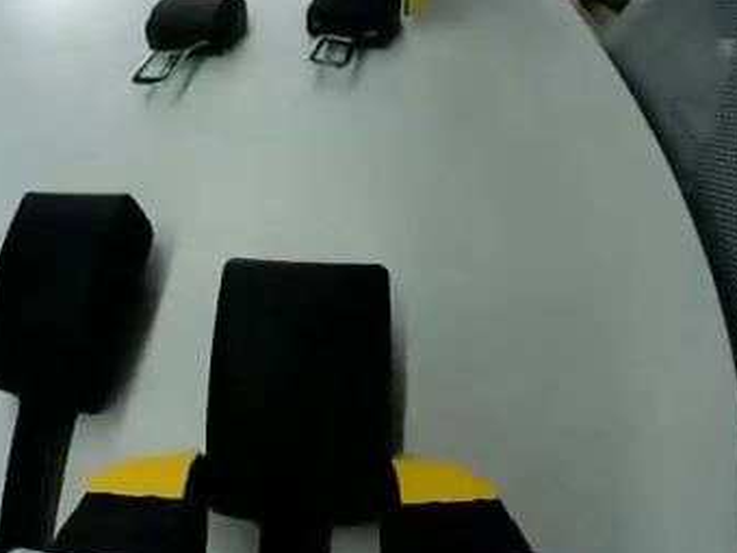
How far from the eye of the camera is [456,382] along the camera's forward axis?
15.1 cm

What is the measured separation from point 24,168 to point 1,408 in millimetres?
118

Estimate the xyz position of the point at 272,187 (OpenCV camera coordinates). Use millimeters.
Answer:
(-39, -36, 179)

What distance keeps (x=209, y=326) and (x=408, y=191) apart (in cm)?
9.5

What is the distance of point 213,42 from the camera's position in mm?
215

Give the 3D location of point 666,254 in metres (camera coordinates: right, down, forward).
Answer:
(0.146, -0.006, 0.189)

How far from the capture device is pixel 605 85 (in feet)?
0.81

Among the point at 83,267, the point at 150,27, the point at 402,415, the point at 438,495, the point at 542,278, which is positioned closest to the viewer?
the point at 438,495

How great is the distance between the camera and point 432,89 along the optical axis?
0.22 m

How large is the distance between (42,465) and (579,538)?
0.18 m

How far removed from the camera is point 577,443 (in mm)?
144

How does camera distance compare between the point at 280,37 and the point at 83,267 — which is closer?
the point at 83,267

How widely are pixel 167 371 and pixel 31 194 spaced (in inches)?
3.21

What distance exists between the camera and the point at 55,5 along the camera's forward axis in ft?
0.81

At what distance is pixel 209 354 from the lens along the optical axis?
0.471ft

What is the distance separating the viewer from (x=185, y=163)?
180 mm

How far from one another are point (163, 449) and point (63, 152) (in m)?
0.15

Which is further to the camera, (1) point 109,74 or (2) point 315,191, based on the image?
(1) point 109,74

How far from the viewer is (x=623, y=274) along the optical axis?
0.18 meters

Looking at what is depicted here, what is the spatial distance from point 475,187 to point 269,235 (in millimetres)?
90

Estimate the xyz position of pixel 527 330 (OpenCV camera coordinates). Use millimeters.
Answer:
(59, 21, 163)

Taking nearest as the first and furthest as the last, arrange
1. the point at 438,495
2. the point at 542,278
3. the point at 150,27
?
1. the point at 438,495
2. the point at 542,278
3. the point at 150,27
